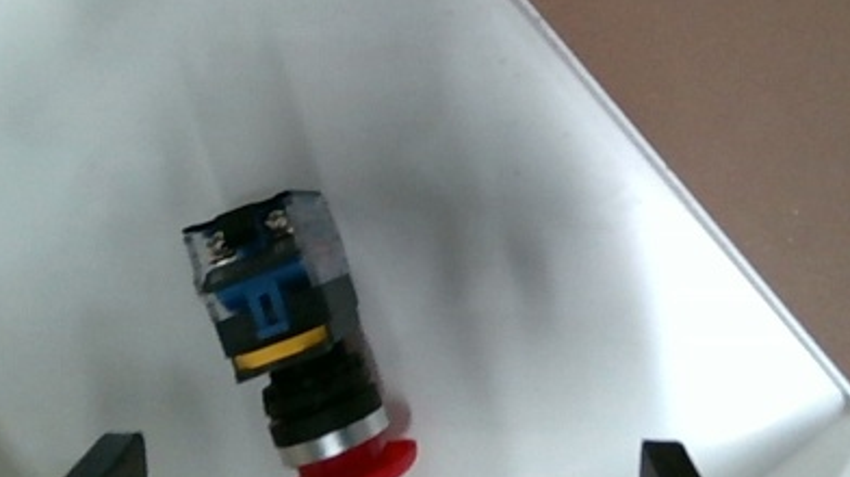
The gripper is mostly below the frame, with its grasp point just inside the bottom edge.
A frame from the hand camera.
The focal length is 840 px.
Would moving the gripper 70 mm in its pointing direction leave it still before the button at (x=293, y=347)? Nope.
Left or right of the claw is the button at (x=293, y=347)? Left, I think.
